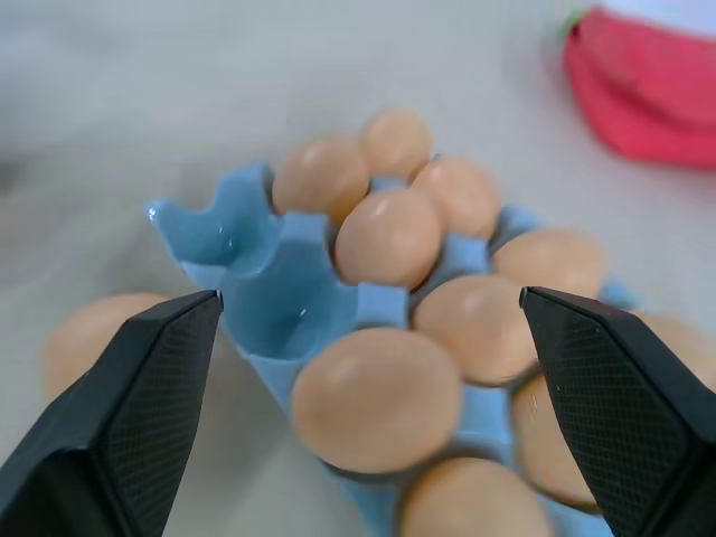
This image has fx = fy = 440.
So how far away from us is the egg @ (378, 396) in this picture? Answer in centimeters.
The egg @ (378, 396) sits about 12.9 centimeters away.
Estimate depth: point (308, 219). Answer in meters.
Approximately 0.191 meters.
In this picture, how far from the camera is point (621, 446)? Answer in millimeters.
67 millimeters, roughly.
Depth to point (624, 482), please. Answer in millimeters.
Estimated at 66 millimeters.
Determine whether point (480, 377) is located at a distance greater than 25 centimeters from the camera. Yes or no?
No.
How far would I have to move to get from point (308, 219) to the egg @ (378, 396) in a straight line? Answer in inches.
Somewhere around 3.5 inches.
